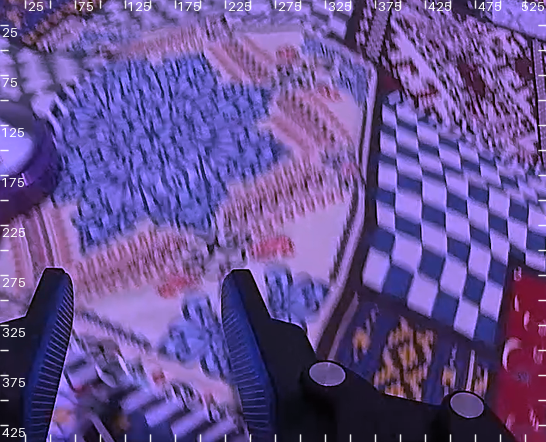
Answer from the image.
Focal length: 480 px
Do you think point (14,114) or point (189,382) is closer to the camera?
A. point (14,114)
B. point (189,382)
B
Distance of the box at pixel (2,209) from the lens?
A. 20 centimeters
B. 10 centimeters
A
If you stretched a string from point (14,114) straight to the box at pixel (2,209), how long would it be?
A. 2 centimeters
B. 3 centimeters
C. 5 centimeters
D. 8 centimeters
C
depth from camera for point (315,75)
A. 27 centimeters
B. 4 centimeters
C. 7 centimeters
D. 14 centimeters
A
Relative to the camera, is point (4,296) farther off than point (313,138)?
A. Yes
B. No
B
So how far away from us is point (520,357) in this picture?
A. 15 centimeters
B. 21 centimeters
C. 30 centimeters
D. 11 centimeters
B
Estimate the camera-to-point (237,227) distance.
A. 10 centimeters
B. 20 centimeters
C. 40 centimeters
B
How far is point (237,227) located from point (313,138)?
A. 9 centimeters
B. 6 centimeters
B
